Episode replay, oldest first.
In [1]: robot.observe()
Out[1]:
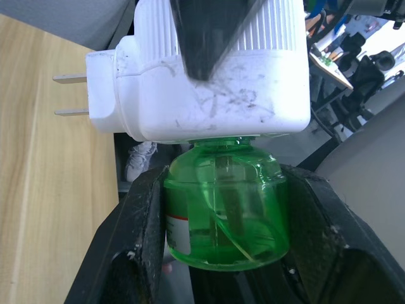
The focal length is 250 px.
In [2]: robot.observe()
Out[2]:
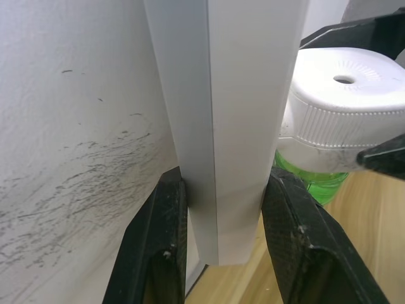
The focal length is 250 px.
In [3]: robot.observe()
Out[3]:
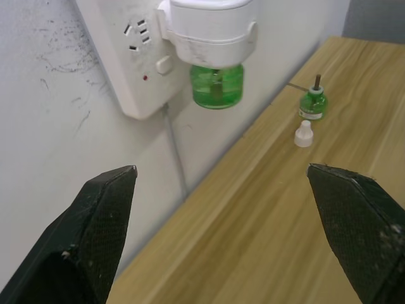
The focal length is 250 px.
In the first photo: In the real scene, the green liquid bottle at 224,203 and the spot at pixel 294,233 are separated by 2.5 cm, point to point.
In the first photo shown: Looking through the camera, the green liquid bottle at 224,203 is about 7.4 cm away.
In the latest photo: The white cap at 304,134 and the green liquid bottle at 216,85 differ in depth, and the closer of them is the green liquid bottle.
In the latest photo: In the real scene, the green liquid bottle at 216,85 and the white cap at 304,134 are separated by 24.4 cm, point to point.
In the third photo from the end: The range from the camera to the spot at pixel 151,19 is 7.0 cm.
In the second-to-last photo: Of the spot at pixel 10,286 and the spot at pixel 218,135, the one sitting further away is the spot at pixel 10,286.
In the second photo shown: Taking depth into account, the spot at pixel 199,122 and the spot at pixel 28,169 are 10.2 cm apart.
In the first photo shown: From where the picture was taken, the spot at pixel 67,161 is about 30.7 cm away.
